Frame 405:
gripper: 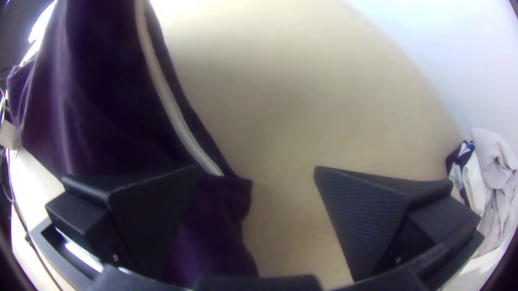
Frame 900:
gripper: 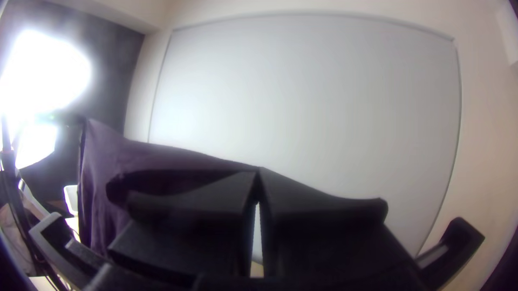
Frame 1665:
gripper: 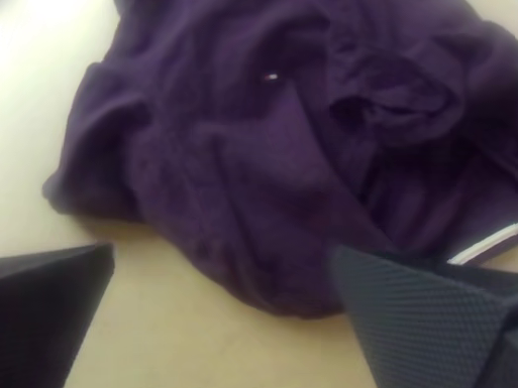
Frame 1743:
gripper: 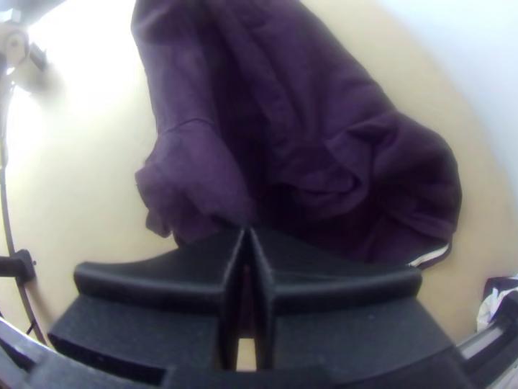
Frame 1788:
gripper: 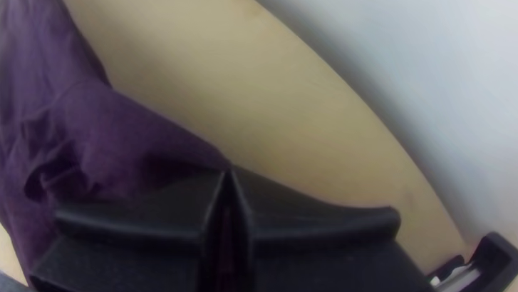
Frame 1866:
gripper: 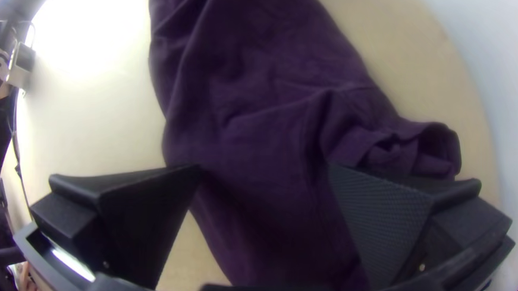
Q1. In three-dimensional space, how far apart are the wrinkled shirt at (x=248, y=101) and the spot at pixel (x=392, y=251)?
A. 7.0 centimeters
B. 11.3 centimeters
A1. B

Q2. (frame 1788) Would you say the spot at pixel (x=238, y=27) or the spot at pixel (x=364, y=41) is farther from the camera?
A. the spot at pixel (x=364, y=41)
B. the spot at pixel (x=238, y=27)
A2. A

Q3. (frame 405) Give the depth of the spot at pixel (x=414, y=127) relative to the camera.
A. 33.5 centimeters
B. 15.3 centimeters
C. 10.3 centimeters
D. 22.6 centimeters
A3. D

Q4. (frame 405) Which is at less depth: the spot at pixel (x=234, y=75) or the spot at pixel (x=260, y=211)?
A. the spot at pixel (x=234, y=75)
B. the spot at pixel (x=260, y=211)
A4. B

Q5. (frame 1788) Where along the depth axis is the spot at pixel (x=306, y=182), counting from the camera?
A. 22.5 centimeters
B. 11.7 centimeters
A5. A

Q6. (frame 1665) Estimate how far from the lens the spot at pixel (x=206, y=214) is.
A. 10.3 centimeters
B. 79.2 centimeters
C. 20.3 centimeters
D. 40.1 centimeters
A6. C

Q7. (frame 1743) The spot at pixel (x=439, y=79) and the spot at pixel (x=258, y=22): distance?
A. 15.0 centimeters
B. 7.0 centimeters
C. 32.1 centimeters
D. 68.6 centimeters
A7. C

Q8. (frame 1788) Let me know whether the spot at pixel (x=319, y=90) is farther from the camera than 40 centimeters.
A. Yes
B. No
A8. B

